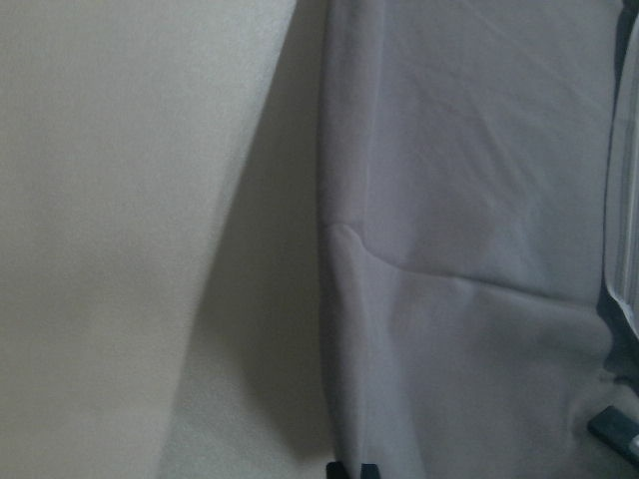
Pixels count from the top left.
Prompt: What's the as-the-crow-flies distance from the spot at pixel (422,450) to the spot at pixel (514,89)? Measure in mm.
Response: 237 mm

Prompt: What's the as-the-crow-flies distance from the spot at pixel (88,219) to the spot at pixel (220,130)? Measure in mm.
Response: 67 mm

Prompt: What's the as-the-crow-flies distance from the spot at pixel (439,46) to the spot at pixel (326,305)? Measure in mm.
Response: 183 mm

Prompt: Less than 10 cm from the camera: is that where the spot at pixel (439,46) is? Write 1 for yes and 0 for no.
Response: 0

